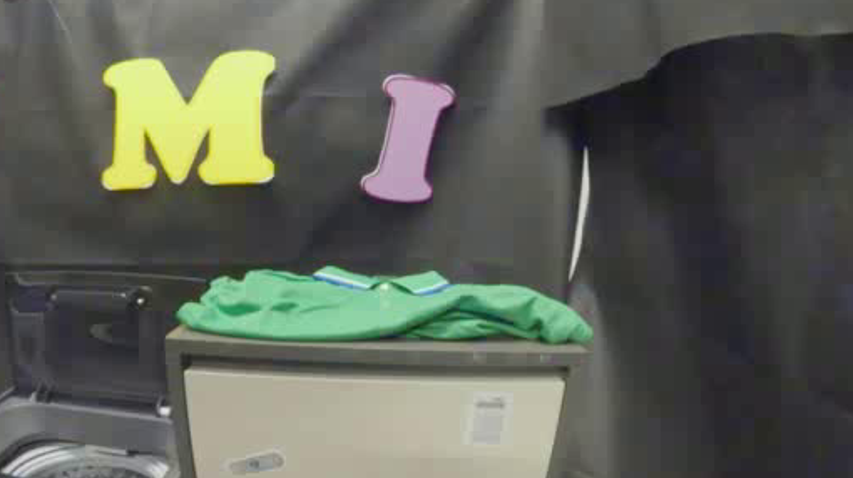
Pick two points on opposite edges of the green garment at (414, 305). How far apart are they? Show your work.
Real span ≈ 38.8 cm
Edges: (186, 303), (571, 308)
Span in the image = sqrt((571 - 186)^2 + (308 - 303)^2) = 385 px
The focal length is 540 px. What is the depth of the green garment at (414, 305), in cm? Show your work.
Depth = focal length * real span / span in the image = 540 * 38.8 / 385 = 54.4 cm
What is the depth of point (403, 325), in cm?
48.7
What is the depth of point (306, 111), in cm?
99.3
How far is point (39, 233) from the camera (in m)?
0.958
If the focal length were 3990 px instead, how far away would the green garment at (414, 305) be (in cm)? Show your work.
Depth = focal length * real span / span in the image = 3990 * 38.8 / 385 = 402.1 cm
